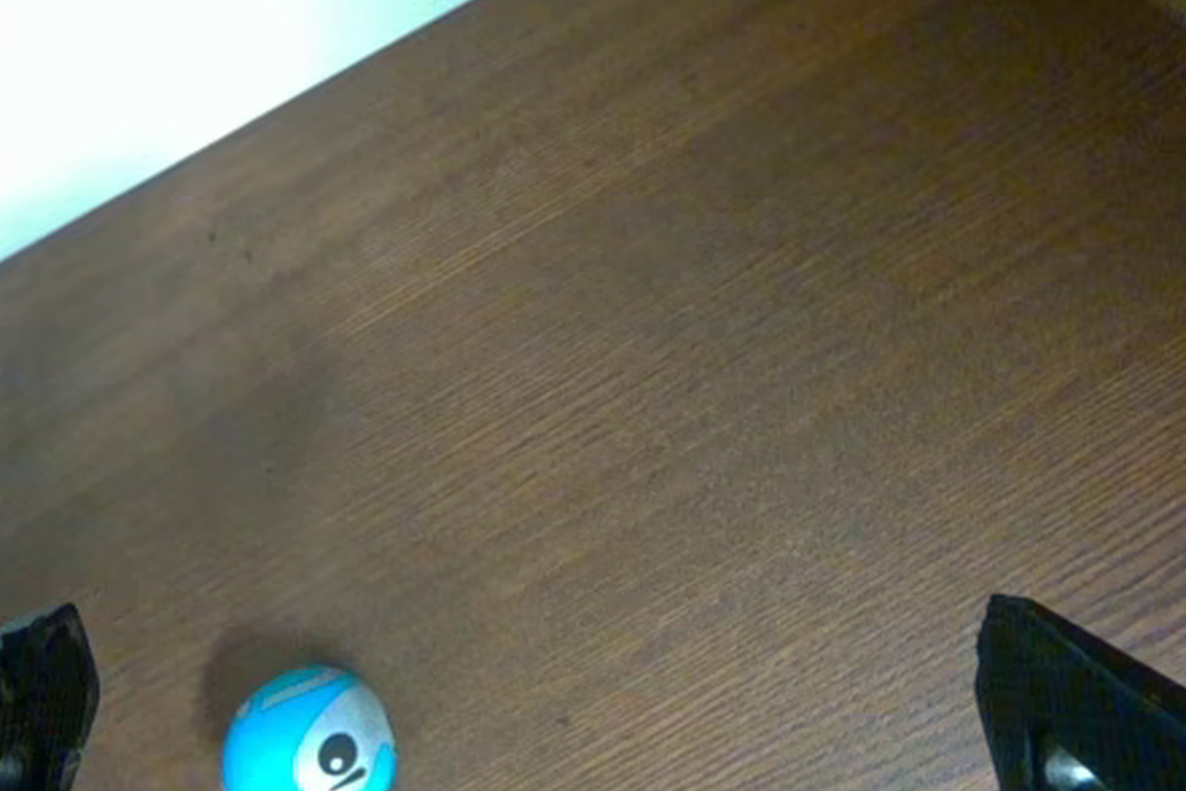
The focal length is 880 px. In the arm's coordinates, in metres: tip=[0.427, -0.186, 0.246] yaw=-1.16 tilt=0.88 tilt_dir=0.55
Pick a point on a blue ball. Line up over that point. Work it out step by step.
Blue ball: at (307, 751)
Spot straight below the gripper: (623, 715)
Error right in the picture ≈ -0.100 m
Error up in the picture ≈ -0.013 m
Picture right, in the arm's axes = (cos(yaw), sin(yaw)) = (cos(-1.16), sin(-1.16)) = (0.399, -0.917)
Picture up, in the arm's axes = (-sin(yaw), cos(yaw)) = (0.917, 0.399)
Move = error right × picture right + error up × picture up = -0.100 × (0.399, -0.917) + (-0.013) × (0.917, 0.399) = (-0.052, 0.087) m
New position = tip + move = (0.427, -0.186) + (-0.052, 0.087) = (0.375, -0.099) m
Length of the move = √((-0.052)² + 0.087²) = 0.101 m
Lined up before moving (within 0.02 m)? 0.101 ≥ 0.02, so no
